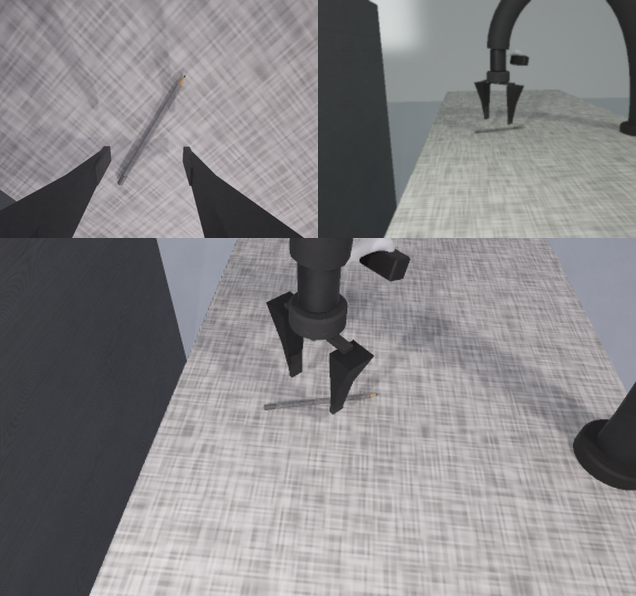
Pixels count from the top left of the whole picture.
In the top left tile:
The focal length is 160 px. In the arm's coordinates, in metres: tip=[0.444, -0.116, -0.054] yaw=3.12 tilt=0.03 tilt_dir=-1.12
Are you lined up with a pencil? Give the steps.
Pencil: pixel (151, 130)
Spot straight below the gripper: (149, 142)
Error right in the picture ≈ 0.004 m
Error up in the picture ≈ 0.017 m
Picture right, in the arm's axes = (cos(yaw), sin(yaw)) = (cos(3.12), sin(3.12)) = (-1.000, 0.022)
Picture up, in the arm's axes = (-sin(yaw), cos(yaw)) = (-0.022, -1.000)
Move = error right * picture right + error up * picture up = 0.004 * (-1.000, 0.022) + 0.017 * (-0.022, -1.000) = (-0.004, -0.017) m
New position = tip + move = (0.444, -0.116) + (-0.004, -0.017) = (0.440, -0.133) m
Distance to move = sqrt((-0.004)^2 + (-0.017)^2) = 0.017 m
Lined up (within 0.02 m)? 0.017 < 0.02, so yes
